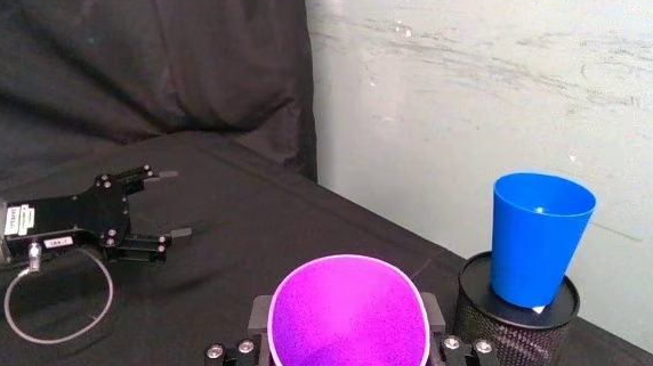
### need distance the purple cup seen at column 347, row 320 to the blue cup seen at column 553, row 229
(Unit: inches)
6.8

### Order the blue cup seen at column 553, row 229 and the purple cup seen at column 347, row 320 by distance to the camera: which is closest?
purple cup

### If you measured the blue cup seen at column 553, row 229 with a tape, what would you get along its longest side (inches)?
3.7

